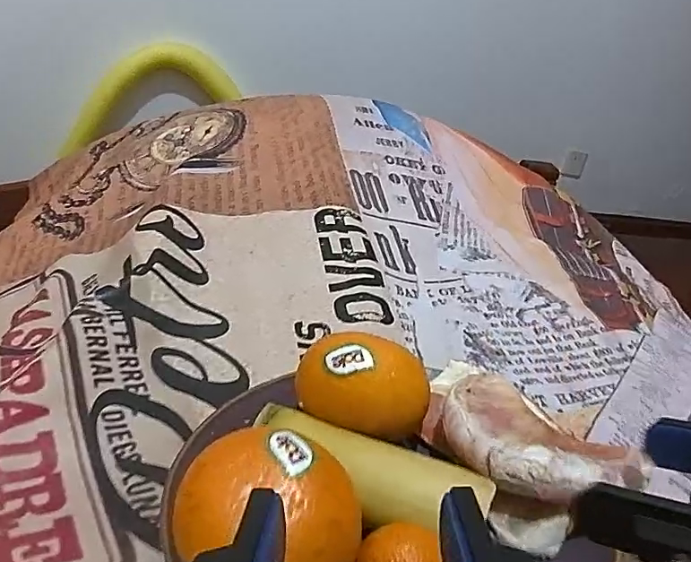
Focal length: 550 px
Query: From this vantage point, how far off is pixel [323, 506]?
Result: Approx. 0.165m
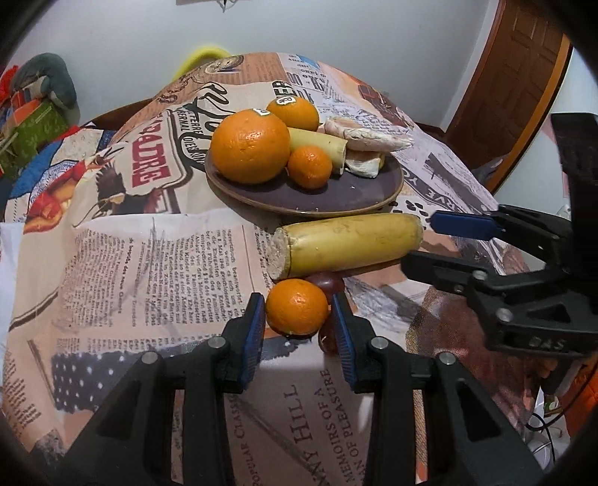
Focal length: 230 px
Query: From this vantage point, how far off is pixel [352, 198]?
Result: Approx. 0.187m
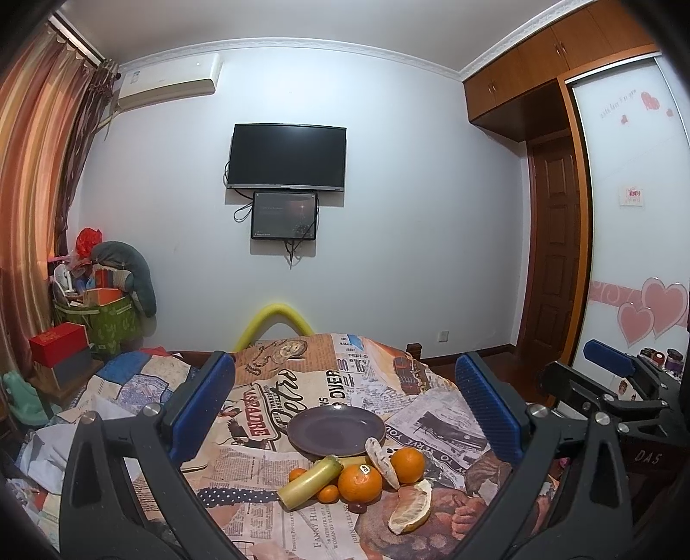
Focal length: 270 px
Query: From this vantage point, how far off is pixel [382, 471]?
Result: Approx. 0.318m
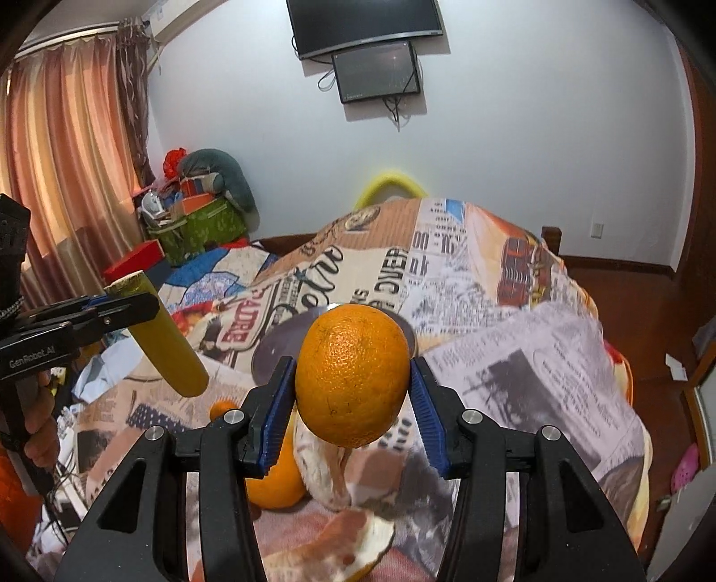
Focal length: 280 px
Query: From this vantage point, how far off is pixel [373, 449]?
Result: Approx. 0.215m
